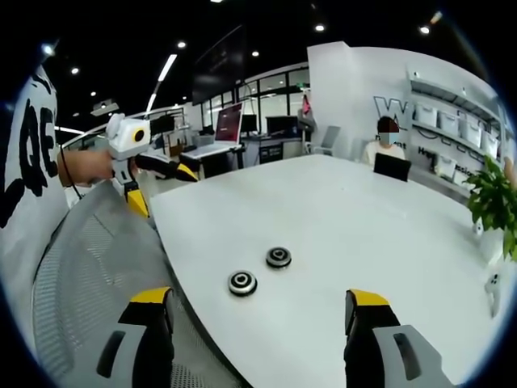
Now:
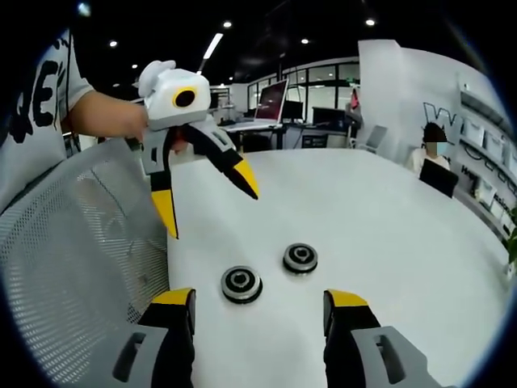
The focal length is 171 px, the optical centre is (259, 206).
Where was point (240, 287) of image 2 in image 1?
[242, 284]
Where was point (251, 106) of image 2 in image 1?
[206, 123]
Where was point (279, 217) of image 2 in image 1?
[255, 230]
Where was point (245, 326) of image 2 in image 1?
[252, 311]
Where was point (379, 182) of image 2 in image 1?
[334, 183]
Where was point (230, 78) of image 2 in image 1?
[184, 98]
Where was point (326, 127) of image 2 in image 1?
[281, 135]
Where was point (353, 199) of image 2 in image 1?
[312, 203]
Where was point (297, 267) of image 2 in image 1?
[278, 264]
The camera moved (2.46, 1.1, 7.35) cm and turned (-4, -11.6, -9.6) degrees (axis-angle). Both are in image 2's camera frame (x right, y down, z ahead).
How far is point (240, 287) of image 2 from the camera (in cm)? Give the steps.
In image 1: (242, 284)
Lens distortion: too large to triangulate
Depth ≈ 15.8 cm
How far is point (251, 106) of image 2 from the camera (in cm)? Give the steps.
In image 1: (206, 123)
Lens distortion: too large to triangulate
Depth ≈ 441.0 cm
